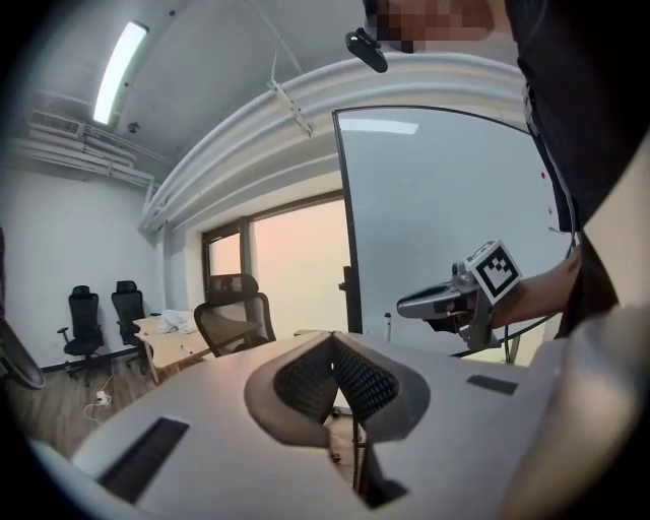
In this image, the depth of pixel [447, 168] is roughly 14.1 inches.
The range from the camera to the whiteboard seen at [447, 202] is 14.2 inches.
The picture puts pixel [213, 152] at a depth of 32.6 inches.
